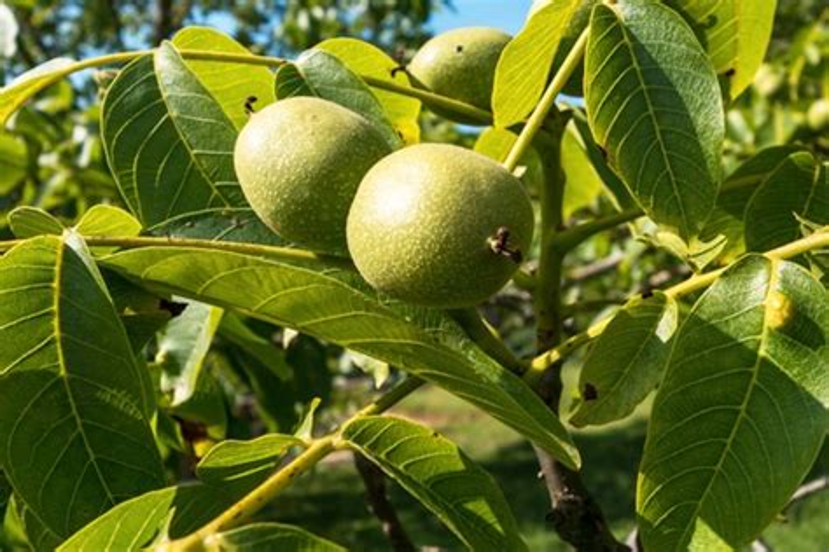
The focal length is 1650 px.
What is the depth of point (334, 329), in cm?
37.3
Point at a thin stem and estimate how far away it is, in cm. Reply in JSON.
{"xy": [546, 103], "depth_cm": 44.7}
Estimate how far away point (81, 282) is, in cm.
39.2
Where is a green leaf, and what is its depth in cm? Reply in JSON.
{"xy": [354, 327], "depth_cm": 37.1}
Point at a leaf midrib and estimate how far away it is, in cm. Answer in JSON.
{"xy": [653, 119], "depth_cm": 43.1}
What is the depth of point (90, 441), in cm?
38.5
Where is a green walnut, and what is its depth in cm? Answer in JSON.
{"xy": [439, 226], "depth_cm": 38.6}
